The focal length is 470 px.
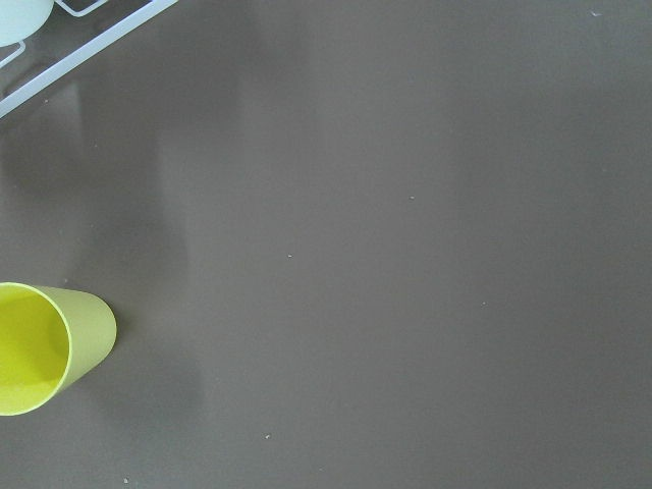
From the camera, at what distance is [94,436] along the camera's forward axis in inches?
13.49

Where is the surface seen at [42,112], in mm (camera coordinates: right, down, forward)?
(-213, -101, 353)

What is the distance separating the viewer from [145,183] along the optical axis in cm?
35.1

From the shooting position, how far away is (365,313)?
346mm

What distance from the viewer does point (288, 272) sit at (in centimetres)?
34.8

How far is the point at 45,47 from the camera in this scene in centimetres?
35.5

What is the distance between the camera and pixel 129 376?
345mm

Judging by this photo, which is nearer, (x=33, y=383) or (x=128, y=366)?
(x=33, y=383)

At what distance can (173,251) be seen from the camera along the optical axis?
0.35 meters

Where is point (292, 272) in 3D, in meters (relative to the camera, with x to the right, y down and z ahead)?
(-0.025, 0.018, 0.348)

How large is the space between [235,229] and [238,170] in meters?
0.04

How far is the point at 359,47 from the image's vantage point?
0.35 metres

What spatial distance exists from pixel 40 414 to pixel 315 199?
0.26 metres

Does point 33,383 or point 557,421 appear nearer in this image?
point 33,383

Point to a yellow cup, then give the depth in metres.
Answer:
(46, 347), 0.336 metres

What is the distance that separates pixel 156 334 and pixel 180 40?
22.0cm

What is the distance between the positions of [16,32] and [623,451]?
1.596 feet
